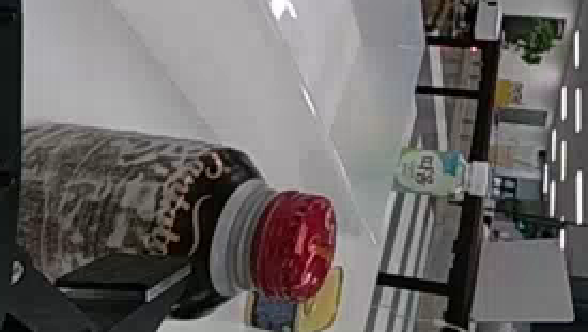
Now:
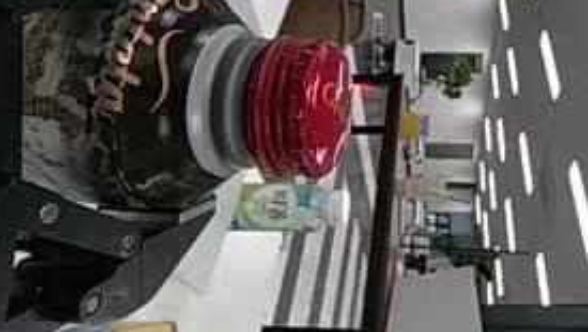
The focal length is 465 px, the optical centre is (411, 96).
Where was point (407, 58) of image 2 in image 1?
[488, 21]
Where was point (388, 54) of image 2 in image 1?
[468, 15]
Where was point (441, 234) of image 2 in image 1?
[506, 198]
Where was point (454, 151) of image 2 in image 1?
[526, 117]
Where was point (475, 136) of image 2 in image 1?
[550, 103]
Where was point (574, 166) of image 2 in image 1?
out of view
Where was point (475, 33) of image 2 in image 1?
out of view
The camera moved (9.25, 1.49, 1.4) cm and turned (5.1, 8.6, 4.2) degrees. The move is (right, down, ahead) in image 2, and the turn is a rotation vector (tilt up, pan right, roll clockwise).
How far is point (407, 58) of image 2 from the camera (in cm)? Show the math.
Same point in image 1: (488, 21)
Lens distortion: small
Without the rotation = (488, 21) rotated by (-5.1, -8.6, -4.2) degrees = (413, 61)
Shift in x = 413 - 407 = 6 px, too small to triangulate
Estimated depth ~ 762.1 cm
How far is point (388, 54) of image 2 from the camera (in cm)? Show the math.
Same point in image 1: (468, 15)
Lens distortion: small
Without the rotation = (468, 15) rotated by (-5.1, -8.6, -4.2) degrees = (393, 56)
Shift in x = 393 - 388 = 5 px, too small to triangulate
Estimated depth ~ 762.6 cm
